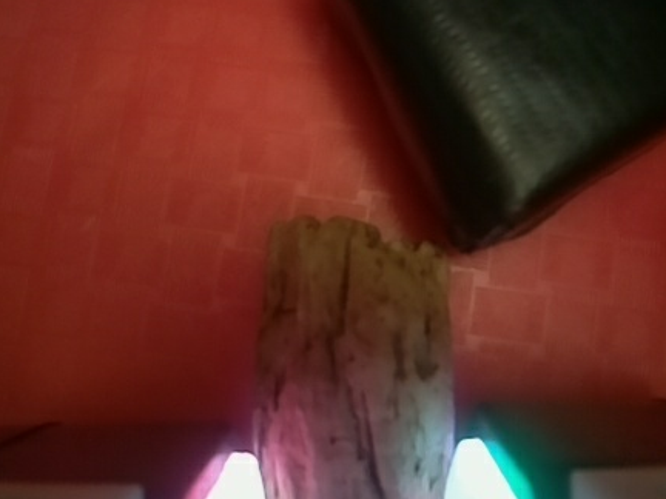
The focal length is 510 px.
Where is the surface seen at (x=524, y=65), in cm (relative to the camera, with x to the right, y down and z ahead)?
(2.3, -2.2, 6.1)

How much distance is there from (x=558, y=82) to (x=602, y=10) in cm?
1.1

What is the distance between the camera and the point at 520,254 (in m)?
0.084

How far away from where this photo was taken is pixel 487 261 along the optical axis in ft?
0.276

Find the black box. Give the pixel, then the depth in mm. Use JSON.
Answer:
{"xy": [561, 39], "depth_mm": 61}

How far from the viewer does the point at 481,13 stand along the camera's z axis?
6.2 centimetres

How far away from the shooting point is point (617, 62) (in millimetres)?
60

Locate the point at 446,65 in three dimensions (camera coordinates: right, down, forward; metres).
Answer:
(0.014, -0.022, 0.061)

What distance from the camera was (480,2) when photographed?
0.202ft

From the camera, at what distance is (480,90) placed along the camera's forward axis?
0.061m

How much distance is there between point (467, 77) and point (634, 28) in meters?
0.022

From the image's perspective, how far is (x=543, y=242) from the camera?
84 mm

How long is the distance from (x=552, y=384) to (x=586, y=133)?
0.043m

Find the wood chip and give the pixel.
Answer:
(353, 410)

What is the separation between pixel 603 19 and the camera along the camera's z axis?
61mm
